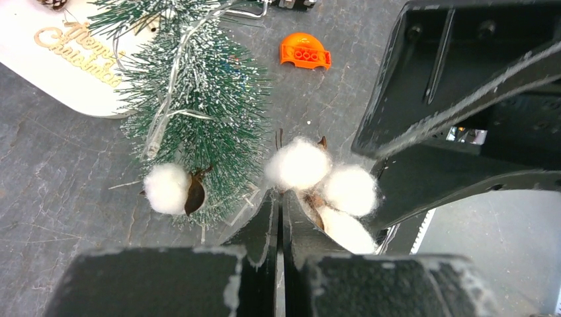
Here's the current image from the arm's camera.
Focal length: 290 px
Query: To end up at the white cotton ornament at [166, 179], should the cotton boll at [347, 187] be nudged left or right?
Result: left
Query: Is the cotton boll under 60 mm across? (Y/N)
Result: Y
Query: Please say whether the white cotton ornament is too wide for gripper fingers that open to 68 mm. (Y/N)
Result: N
